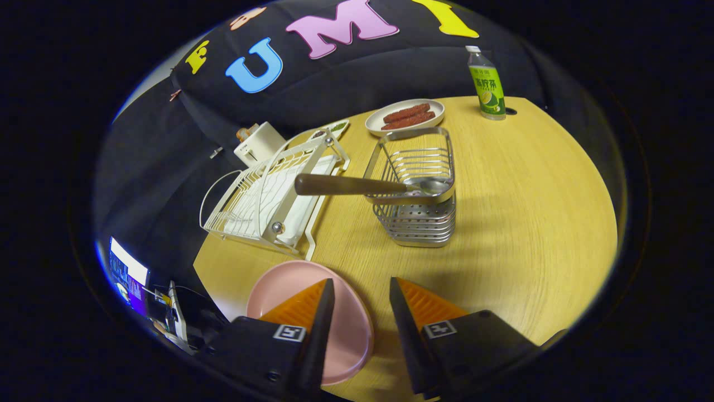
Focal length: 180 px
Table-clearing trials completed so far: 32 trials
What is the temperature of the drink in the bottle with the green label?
The temperature of the drink cannot be determined from the photo.
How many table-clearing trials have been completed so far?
32 trials.
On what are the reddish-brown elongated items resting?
On a white dish.
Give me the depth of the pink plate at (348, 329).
14.9 cm
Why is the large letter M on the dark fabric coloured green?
The large letter M is not green; it is pink.
